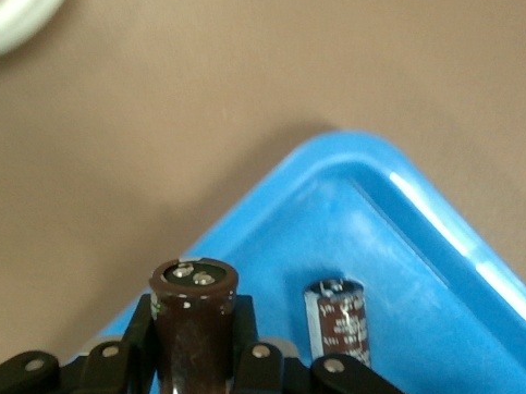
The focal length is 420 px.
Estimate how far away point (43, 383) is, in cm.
10.6
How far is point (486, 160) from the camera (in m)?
0.224
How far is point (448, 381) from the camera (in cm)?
23.2
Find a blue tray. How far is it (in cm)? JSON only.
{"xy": [464, 339], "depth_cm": 23.0}
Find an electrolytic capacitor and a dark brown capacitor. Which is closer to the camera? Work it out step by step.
Electrolytic capacitor: pixel (335, 315), depth ≈ 20.1 cm
Dark brown capacitor: pixel (193, 291), depth ≈ 12.6 cm
Compare the depths: 12.6 < 20.1
Closer to the camera: dark brown capacitor
